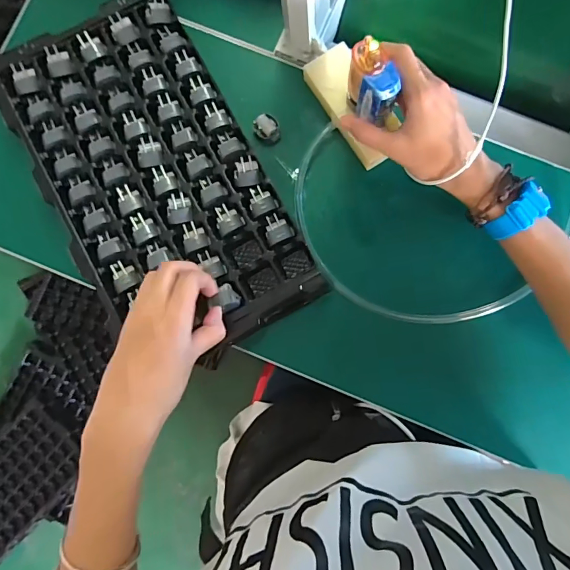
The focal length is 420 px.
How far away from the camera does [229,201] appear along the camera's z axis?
1.334 ft

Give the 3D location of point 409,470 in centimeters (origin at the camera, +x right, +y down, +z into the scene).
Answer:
(10.0, 14.6, 34.0)

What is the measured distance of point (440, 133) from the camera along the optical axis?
0.337 metres

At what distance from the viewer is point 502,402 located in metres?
0.410

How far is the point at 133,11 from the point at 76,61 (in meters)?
0.077

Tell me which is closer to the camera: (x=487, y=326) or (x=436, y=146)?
(x=436, y=146)

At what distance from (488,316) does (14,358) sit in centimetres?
127.2

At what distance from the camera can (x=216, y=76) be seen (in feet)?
1.445

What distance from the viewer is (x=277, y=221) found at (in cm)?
40.9

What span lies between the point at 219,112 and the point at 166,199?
103 millimetres

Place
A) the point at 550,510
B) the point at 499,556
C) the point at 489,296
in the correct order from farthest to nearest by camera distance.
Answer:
the point at 489,296 > the point at 550,510 > the point at 499,556

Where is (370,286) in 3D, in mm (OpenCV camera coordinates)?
(95, 0, 457)

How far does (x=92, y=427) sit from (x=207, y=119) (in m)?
0.290

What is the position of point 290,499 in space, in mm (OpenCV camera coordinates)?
(6, 158, 328)

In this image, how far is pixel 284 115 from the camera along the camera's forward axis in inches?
16.97

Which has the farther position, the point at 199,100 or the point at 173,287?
the point at 199,100

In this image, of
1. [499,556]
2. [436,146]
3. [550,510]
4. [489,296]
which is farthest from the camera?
[489,296]

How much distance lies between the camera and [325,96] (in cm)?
40.4

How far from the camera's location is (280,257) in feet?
1.333

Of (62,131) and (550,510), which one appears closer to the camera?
(550,510)

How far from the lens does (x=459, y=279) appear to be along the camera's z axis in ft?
1.365

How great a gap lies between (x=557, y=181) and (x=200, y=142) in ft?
1.195

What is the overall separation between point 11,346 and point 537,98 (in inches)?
53.83
